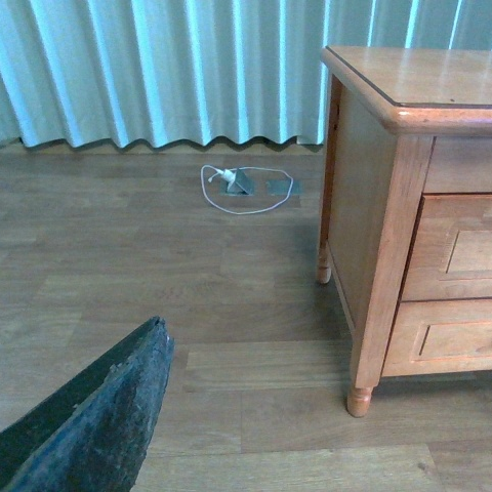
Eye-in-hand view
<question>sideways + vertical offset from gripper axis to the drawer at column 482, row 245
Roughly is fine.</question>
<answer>Shift 214 mm to the right and 165 mm down.</answer>
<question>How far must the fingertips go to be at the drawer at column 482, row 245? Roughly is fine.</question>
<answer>Looks like 435 mm.</answer>
